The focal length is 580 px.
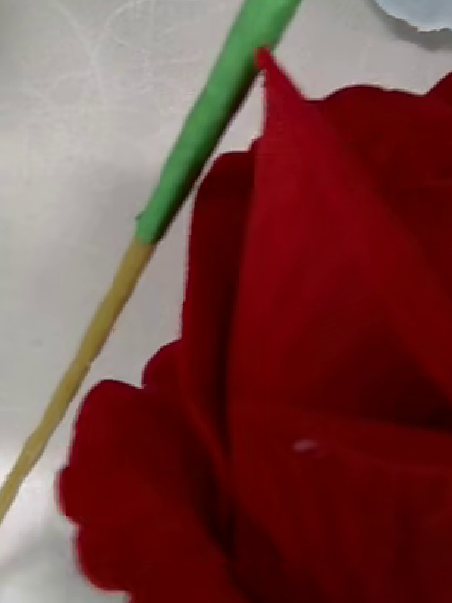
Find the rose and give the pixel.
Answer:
(361,445)

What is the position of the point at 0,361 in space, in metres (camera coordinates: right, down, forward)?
(-0.044, 0.012, 0.110)

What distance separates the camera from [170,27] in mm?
89

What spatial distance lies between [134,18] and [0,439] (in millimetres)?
84

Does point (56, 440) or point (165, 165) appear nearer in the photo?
point (165, 165)

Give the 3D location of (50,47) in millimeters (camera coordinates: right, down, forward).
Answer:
(-29, -42, 92)

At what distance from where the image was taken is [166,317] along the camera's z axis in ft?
0.340

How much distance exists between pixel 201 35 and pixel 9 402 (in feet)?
0.253

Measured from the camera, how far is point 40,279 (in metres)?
0.104

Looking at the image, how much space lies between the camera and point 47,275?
0.104 m

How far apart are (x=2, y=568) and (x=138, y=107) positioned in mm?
102

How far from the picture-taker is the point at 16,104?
95 millimetres

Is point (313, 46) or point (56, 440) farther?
point (56, 440)

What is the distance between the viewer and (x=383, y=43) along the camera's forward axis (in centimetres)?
8.7

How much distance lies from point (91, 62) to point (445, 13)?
55mm

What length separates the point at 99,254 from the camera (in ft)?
0.333

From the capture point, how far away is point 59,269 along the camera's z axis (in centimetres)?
10.3
